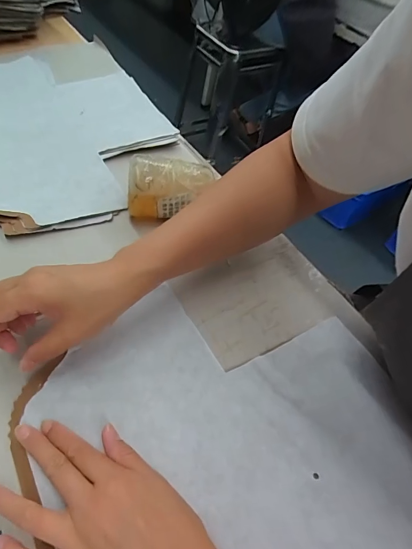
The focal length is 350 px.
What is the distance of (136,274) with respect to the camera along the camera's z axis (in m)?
0.27

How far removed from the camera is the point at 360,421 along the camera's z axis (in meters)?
0.31

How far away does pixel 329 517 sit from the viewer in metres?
0.26

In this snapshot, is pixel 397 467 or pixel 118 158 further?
pixel 118 158

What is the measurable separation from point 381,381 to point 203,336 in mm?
163

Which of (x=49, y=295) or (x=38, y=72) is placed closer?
(x=49, y=295)

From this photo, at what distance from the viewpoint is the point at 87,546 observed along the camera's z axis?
0.19 meters

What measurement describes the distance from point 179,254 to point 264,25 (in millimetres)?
1259

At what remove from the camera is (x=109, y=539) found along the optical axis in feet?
0.62

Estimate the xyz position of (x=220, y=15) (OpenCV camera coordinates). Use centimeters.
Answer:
(2.3, -87.7, 133.3)

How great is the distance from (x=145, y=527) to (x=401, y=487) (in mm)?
203

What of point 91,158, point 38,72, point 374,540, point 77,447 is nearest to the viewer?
point 77,447

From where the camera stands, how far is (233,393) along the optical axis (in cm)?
30.5

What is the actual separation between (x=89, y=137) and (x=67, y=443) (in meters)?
0.41

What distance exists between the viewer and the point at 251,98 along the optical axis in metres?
1.57

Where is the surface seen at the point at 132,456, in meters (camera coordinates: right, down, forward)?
(-0.055, 0.134, 0.234)

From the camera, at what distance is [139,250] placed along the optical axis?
0.29 meters

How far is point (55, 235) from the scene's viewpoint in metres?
0.38

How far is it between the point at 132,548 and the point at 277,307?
250 mm

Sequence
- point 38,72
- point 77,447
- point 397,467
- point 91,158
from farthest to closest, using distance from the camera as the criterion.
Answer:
1. point 38,72
2. point 91,158
3. point 397,467
4. point 77,447

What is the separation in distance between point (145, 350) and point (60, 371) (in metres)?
0.08

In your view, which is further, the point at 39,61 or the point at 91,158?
the point at 39,61

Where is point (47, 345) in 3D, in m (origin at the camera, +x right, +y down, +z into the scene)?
(-0.125, 0.057, 0.249)
